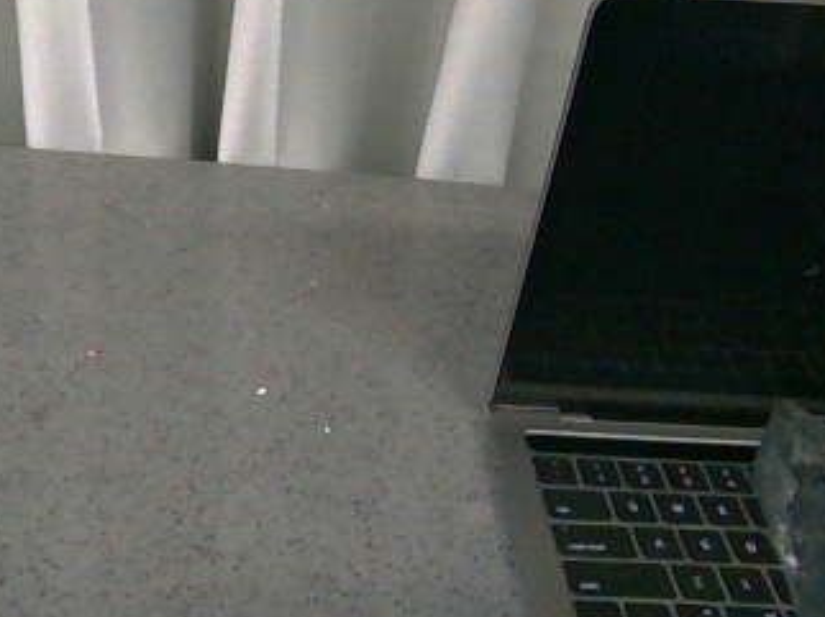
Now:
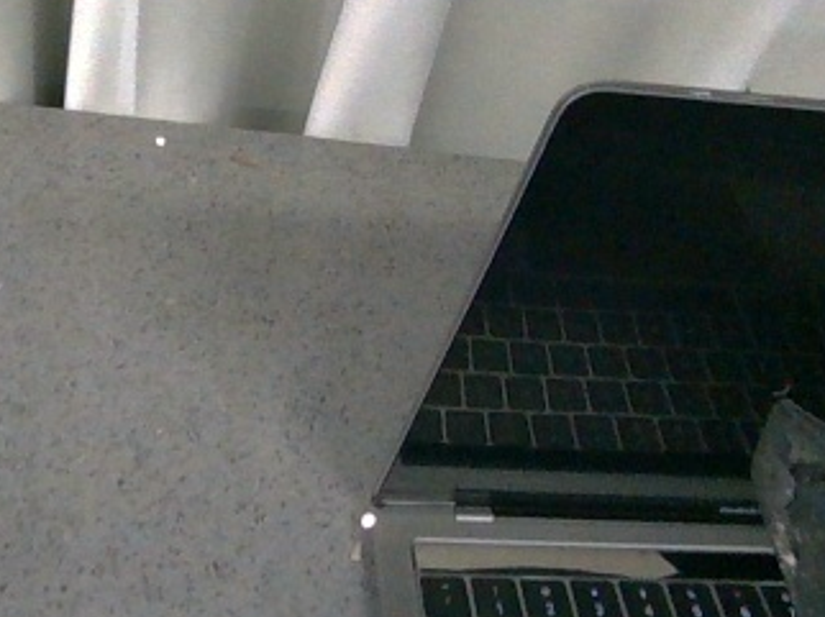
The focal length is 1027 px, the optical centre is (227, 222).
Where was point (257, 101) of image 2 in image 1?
[375, 149]
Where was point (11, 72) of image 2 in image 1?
[175, 132]
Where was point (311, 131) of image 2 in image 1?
[421, 173]
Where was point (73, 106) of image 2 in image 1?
[224, 158]
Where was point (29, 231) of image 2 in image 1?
[197, 238]
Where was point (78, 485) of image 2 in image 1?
[249, 398]
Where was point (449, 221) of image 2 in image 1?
hidden
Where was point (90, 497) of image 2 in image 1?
[260, 406]
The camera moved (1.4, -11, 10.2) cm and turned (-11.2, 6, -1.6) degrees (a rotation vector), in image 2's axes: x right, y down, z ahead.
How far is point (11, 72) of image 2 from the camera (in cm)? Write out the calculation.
In image 1: (175, 132)
Lens distortion: small
With the camera's turn undone = (175, 132) rotated by (11.2, -6, 1.6) degrees = (67, -82)
Parallax in y = -82 - 72 = -154 px
Pixels from centre = -82 - 222 = -304 px
Depth = (focal length * move down - pixels from centre * move ahead) / parallax = (1027 * (-11) - (-304) * 10.2) / (-154) = (-11297 - (-3100.8)) / (-154) = -8196.2 / (-154) = 53.2 cm
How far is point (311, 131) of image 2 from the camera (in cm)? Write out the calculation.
In image 1: (421, 173)
Lens distortion: small
With the camera's turn undone = (421, 173) rotated by (11.2, -6, 1.6) degrees = (319, -27)
Parallax in y = -27 - 131 = -158 px
Pixels from centre = -27 - 222 = -249 px
Depth = (focal length * move down - pixels from centre * move ahead) / parallax = (1027 * (-11) - (-249) * 10.2) / (-158) = (-11297 - (-2539.8)) / (-158) = -8757.2 / (-158) = 55.4 cm
